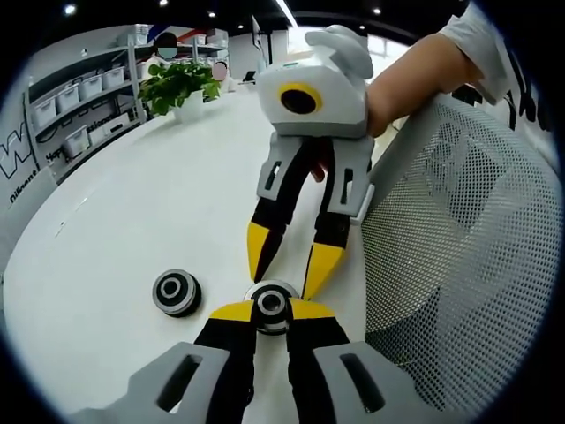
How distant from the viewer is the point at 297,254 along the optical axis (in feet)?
0.58

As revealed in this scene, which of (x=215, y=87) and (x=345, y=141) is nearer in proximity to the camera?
(x=345, y=141)

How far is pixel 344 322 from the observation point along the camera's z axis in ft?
0.41

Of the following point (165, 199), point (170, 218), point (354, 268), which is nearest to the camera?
point (354, 268)

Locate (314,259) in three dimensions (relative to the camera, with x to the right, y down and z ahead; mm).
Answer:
(24, 30, 124)

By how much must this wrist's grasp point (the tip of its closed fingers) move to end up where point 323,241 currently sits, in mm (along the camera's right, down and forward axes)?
(26, -41, 8)

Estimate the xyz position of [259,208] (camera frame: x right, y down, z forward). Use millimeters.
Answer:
(-16, -6, 153)

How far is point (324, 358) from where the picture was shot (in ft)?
0.17

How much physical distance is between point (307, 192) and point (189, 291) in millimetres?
188

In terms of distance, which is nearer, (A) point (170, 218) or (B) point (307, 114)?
(B) point (307, 114)

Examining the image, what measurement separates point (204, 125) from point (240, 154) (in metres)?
0.32

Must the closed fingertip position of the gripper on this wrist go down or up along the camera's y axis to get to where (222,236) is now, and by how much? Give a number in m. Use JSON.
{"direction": "up", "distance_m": 0.037}

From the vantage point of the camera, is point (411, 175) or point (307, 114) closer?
point (307, 114)

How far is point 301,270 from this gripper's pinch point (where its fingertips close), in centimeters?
5.2

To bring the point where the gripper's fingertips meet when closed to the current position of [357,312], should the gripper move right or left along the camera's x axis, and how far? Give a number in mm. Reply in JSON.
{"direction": "right", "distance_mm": 61}

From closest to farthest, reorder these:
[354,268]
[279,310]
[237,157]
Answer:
[279,310] → [354,268] → [237,157]

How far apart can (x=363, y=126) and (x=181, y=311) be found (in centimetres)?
18.8

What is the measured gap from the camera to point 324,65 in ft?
0.23

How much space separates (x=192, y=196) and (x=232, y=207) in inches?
2.85

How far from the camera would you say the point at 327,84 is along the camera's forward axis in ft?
0.26

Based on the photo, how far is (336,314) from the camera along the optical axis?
0.13 meters

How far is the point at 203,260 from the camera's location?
171 millimetres

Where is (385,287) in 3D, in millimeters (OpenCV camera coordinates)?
(106, 72, 157)

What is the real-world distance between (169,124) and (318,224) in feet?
2.80

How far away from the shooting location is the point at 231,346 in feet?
0.20

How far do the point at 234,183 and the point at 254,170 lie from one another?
43mm

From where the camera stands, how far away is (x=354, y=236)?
0.19 meters
